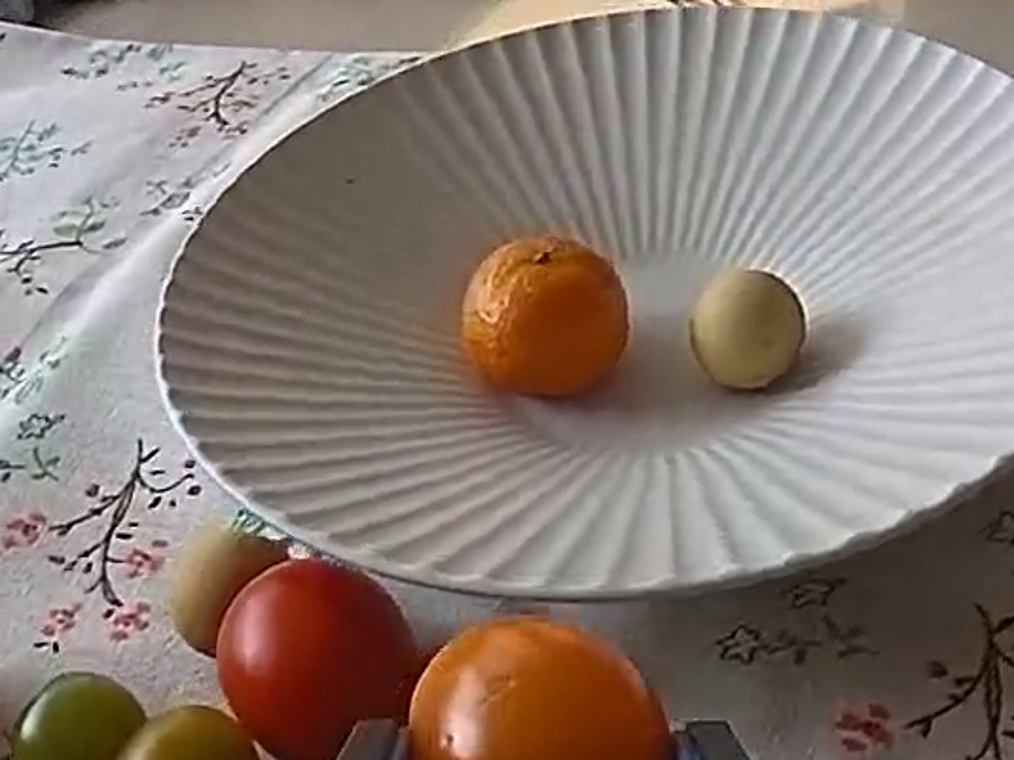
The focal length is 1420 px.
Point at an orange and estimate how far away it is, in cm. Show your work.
Location: (544, 300)
Endpoints: (461, 316), (628, 316)
Size in the image = 628 - 461 = 167 px
Real size: about 3.6 cm
Depth = focal length * real size / size in the image = 1420 * 3.6 / 167 = 30.6 cm
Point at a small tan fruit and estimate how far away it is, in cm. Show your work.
Location: (743, 326)
Endpoints: (727, 387), (765, 274)
Size in the image = sqrt((765 - 727)^2 + (387 - 274)^2) = 119 px
Real size: about 2.5 cm
Depth = focal length * real size / size in the image = 1420 * 2.5 / 119 = 29.8 cm
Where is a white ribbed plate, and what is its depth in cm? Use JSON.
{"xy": [944, 232], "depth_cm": 30.5}
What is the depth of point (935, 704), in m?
0.237
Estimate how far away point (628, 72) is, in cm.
36.6
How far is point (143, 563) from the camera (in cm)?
30.4
